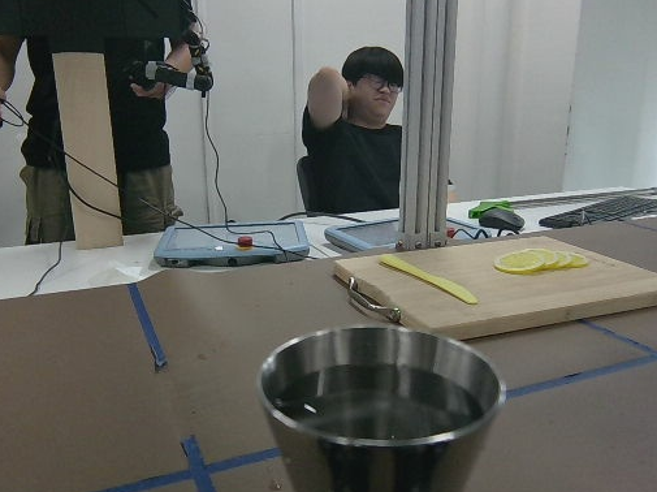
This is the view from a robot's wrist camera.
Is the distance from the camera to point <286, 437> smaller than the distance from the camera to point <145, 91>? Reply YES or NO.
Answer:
YES
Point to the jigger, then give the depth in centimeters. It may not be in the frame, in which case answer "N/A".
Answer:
<377, 448>, 15.3 cm
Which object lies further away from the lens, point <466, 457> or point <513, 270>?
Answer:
point <513, 270>
